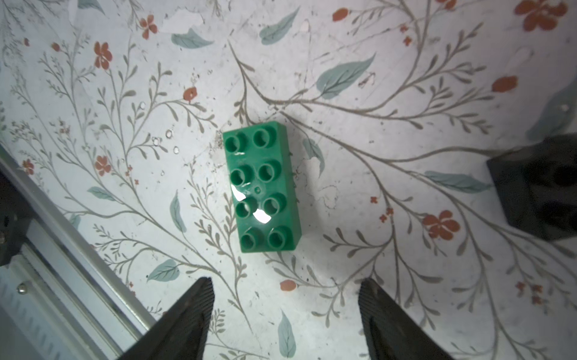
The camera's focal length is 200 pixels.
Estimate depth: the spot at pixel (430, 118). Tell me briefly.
Maybe 10 cm.
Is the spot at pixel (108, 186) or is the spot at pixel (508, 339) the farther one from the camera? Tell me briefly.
The spot at pixel (108, 186) is further away.
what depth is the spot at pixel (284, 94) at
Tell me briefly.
12 cm or so.
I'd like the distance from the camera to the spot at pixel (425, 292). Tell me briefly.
It's roughly 11 cm from the lens.
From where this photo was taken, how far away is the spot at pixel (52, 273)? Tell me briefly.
I'd estimate 18 cm.
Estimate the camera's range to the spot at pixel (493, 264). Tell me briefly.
The spot at pixel (493, 264) sits about 10 cm away.
